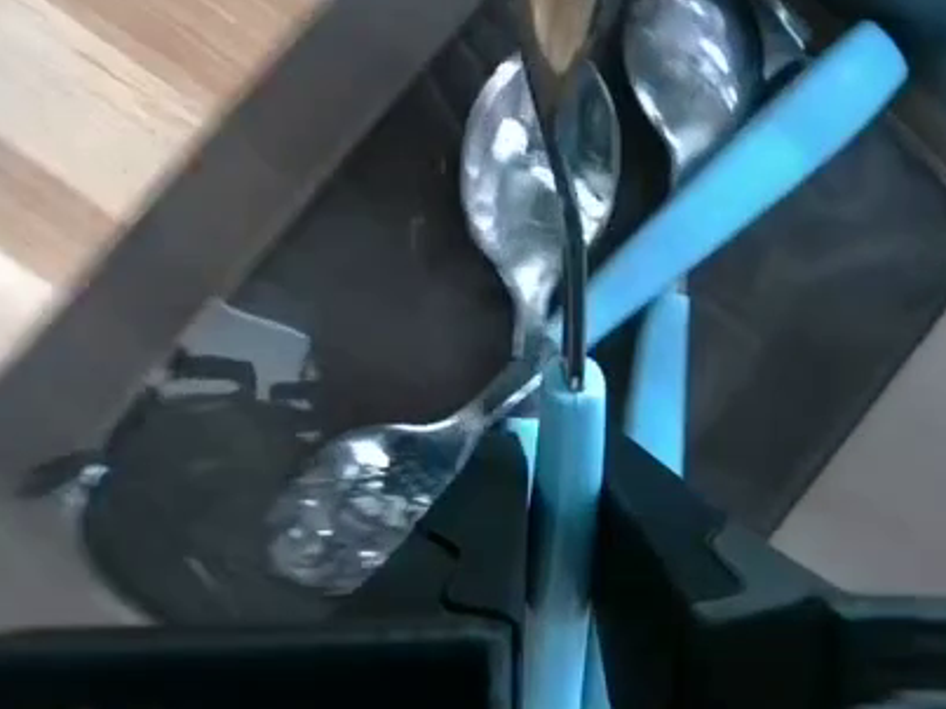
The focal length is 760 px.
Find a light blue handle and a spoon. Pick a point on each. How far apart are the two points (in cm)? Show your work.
Light blue handle: at (818, 113), depth ~ 14.9 cm
Spoon: at (508, 196), depth ~ 15.0 cm
Gap in the image plane ~ 6.3 cm
Depth gap = 15.0 - 14.9 = 0.1 cm
Straight-line distance = sqrt(gap in the image plane**2 + depth gap**2) = sqrt(6.3**2 + 0.1**2) = 6.3 cm
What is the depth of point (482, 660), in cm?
3.5
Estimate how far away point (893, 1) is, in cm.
14.6
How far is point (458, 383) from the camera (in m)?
0.157
